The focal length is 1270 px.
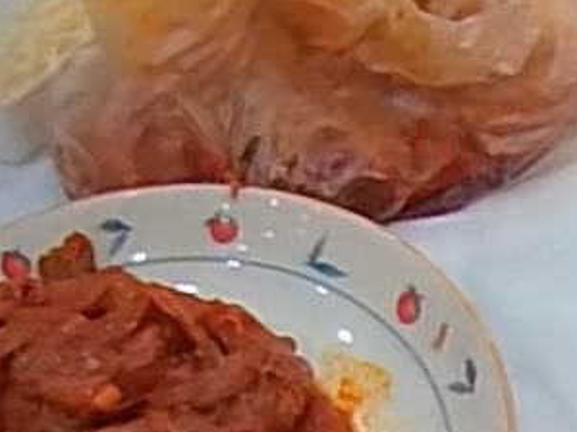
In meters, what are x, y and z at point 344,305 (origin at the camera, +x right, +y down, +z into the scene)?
(0.020, 0.032, 0.452)

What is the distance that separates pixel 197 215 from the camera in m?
0.471

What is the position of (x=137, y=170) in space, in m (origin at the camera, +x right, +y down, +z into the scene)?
(-0.057, -0.017, 0.475)

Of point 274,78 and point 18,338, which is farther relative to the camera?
point 274,78

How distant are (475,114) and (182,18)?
135 millimetres

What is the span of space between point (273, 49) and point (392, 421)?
169mm

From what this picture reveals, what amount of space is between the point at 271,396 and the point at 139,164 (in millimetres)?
111

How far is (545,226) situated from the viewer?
0.499 meters

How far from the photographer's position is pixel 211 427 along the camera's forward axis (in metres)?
0.399

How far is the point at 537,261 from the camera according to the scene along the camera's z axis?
1.600 ft

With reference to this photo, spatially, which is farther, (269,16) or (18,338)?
(269,16)

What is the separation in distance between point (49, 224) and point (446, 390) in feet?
0.512

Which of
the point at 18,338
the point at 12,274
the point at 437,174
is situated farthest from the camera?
the point at 437,174

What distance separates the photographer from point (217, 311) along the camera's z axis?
0.420 meters

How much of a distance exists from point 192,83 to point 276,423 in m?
0.136

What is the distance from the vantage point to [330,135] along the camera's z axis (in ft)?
1.667

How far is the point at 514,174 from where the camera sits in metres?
0.512

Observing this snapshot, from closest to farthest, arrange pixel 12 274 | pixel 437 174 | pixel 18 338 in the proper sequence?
pixel 18 338, pixel 12 274, pixel 437 174

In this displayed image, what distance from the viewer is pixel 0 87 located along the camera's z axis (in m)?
0.554

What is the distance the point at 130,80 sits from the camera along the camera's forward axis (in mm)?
477

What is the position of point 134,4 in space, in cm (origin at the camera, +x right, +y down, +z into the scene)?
(-5.7, -7.8, 46.3)

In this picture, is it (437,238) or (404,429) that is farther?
(437,238)

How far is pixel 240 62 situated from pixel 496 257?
0.408 feet
